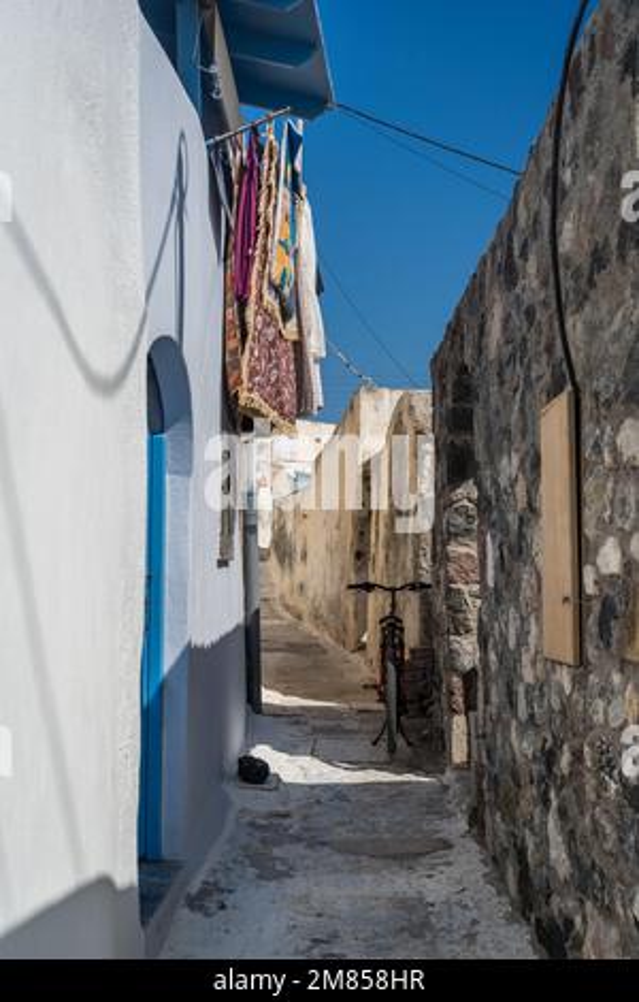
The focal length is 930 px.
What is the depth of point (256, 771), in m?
5.654
